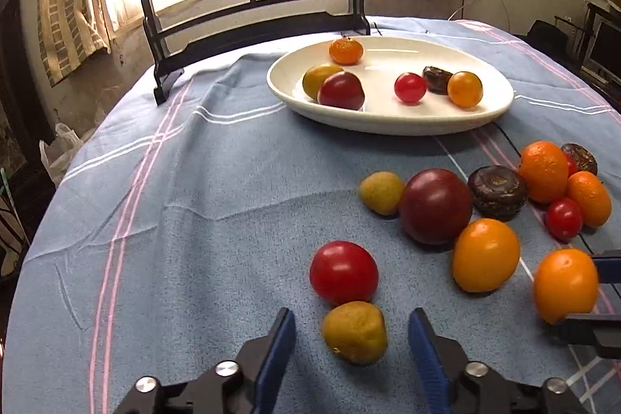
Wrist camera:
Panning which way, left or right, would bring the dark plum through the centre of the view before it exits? right
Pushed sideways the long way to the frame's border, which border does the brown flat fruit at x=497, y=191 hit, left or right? left
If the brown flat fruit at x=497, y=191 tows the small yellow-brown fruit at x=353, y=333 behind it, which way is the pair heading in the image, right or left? right
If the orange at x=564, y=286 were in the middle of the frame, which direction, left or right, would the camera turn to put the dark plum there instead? left
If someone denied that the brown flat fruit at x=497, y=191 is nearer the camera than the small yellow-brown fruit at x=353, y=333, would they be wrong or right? right
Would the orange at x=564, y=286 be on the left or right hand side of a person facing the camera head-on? left
